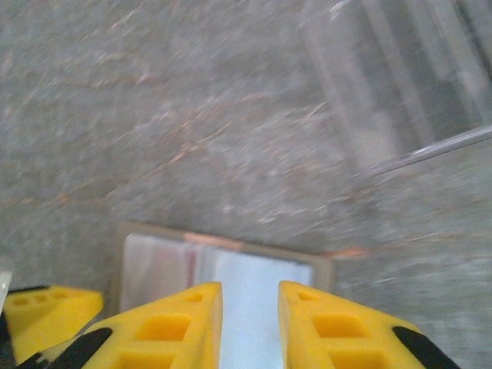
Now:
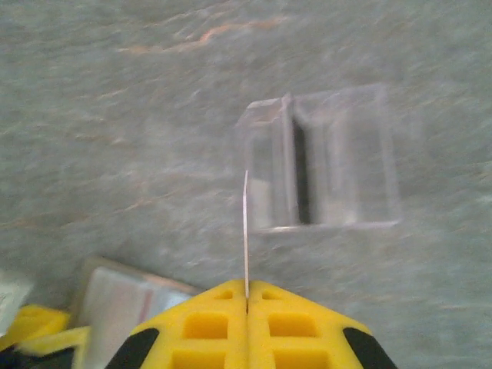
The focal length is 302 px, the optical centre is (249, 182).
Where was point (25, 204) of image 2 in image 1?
[64, 177]
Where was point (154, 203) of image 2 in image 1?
[203, 147]
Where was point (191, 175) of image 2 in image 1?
[245, 99]
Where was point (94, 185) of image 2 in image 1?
[128, 140]
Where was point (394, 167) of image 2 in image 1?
out of view
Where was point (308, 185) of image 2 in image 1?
[429, 73]
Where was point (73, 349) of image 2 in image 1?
hidden
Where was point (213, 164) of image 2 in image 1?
[272, 76]
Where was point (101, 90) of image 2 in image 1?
[112, 17]
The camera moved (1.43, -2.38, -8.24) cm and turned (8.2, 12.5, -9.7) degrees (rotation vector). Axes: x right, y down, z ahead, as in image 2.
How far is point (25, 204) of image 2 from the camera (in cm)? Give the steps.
In image 1: (64, 177)
Lens distortion: small
Corrected for the turn = (64, 177) rotated by (-8.2, -12.5, 9.7) degrees = (-42, 180)
Parallax in x = -42 - 25 = -67 px
Pixels from centre = -42 - 249 = -291 px
Depth = (focal length * move right - pixels from centre * move ahead) / parallax = (302 * 1.43 - (-291) * (-8.24)) / (-67) = (431.86 - 2397.84) / (-67) = -1965.98 / (-67) = 29.3 cm
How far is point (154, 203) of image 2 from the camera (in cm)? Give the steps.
In image 1: (203, 147)
Lens distortion: small
Corrected for the turn = (203, 147) rotated by (-8.2, -12.5, 9.7) degrees = (136, 176)
Parallax in y = 176 - 203 = -27 px
Pixels from centre = 176 - 182 = -6 px
Depth = (focal length * move down - pixels from centre * move ahead) / parallax = (302 * (-2.38) - (-6) * (-8.24)) / (-27) = (-718.76 - 49.44) / (-27) = -768.2 / (-27) = 28.5 cm
